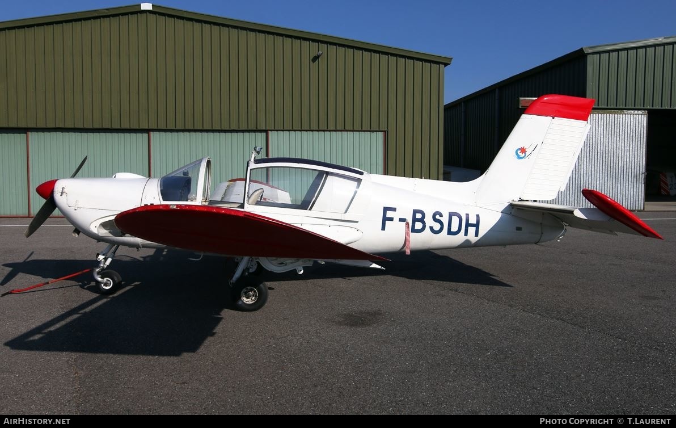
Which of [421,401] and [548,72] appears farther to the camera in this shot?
[548,72]

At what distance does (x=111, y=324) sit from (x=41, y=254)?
4.68 meters

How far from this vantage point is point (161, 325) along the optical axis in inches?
188

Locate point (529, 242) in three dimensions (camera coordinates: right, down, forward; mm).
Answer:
(2451, 358, 6203)

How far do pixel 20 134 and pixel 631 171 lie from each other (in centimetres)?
1957

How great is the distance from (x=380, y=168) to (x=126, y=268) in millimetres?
9275

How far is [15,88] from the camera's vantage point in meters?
14.3

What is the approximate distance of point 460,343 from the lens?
4.32 metres

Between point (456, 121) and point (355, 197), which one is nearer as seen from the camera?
point (355, 197)

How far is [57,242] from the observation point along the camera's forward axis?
32.0ft

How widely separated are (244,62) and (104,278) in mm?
10265

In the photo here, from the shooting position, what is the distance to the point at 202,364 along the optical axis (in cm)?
385

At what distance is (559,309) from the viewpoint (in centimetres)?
538

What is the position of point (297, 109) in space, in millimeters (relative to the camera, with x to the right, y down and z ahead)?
(-1234, -3184, 14781)

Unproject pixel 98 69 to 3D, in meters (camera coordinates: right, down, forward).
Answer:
(-7.07, -4.27, 14.36)

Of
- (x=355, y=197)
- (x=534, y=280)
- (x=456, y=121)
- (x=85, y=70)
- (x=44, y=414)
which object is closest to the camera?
(x=44, y=414)

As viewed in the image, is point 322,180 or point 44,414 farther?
point 322,180

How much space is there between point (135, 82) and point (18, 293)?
33.1ft

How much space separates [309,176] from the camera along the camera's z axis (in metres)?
5.65

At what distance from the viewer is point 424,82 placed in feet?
49.2

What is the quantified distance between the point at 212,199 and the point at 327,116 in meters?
9.63

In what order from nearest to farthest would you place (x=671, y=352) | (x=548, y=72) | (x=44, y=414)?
(x=44, y=414), (x=671, y=352), (x=548, y=72)

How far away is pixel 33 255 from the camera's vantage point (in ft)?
27.2
